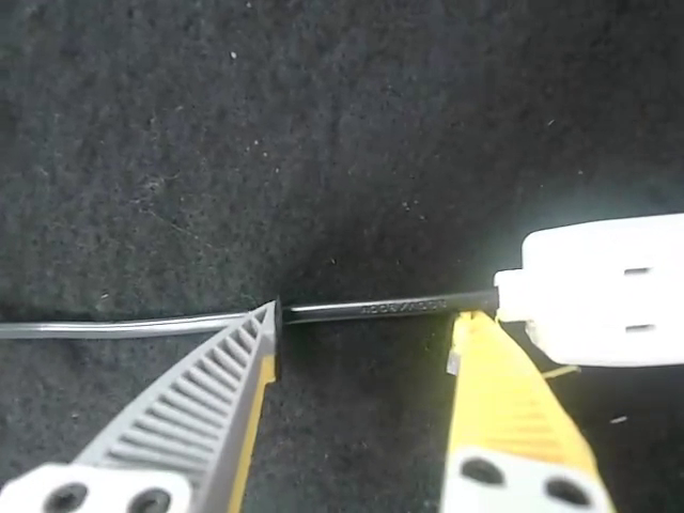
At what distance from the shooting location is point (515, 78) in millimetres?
111

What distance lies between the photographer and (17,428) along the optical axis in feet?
0.438

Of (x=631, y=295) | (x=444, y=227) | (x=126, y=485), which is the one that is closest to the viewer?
(x=126, y=485)

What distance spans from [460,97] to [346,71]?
0.027 metres

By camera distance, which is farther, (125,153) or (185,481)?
(125,153)

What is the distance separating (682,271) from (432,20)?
7.4 centimetres

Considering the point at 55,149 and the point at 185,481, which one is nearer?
the point at 185,481

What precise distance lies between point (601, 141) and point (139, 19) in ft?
0.364

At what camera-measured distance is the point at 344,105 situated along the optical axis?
11.4cm

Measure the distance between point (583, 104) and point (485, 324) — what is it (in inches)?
2.16

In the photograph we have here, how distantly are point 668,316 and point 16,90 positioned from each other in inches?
6.08

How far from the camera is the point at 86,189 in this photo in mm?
122

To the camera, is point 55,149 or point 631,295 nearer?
point 631,295

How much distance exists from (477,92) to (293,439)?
0.098 metres

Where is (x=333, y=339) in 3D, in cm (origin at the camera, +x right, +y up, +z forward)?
(0.1, -2.3, 12.3)

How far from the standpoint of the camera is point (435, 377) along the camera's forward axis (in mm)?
123

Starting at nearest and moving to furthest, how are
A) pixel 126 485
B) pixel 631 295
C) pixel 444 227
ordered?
pixel 126 485
pixel 631 295
pixel 444 227

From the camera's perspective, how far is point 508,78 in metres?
0.111

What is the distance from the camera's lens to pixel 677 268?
94 millimetres

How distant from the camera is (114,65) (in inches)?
4.59

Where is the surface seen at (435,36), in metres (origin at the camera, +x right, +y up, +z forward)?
(0.024, 0.048, 0.111)

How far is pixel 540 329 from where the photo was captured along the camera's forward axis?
10.7 cm

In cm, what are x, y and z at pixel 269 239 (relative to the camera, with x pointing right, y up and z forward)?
(-1.5, 0.2, 12.0)
